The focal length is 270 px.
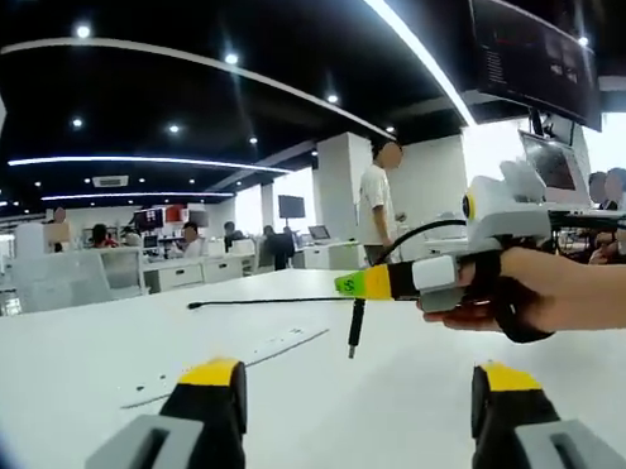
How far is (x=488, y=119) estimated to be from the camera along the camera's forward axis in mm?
3629

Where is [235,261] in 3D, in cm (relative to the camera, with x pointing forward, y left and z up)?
(240.6, 72.2, -24.2)

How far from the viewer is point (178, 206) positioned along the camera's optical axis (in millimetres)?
6119

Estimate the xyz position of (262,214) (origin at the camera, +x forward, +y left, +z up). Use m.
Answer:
(6.462, 1.246, 0.492)

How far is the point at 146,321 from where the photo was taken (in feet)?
1.44

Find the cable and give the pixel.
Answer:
(259,302)

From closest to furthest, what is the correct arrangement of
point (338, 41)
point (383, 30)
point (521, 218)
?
point (521, 218) → point (383, 30) → point (338, 41)

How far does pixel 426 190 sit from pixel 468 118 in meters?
1.87

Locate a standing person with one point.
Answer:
[374, 200]

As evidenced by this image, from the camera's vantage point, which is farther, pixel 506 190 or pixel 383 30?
pixel 383 30

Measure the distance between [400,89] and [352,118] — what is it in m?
0.89

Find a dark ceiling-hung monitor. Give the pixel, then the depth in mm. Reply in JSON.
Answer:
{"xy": [529, 52], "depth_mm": 441}

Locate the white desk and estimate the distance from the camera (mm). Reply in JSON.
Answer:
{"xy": [347, 431], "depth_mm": 151}

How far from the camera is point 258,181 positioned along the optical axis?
650.3 centimetres

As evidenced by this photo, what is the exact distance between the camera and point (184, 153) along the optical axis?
4948mm

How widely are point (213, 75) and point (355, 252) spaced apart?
3112 mm

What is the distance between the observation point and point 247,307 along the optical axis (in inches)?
21.02

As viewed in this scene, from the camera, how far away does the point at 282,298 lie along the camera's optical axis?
57.0 cm

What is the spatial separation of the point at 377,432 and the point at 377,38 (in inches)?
124.25

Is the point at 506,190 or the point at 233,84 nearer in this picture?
the point at 506,190

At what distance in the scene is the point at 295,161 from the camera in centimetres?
621.1
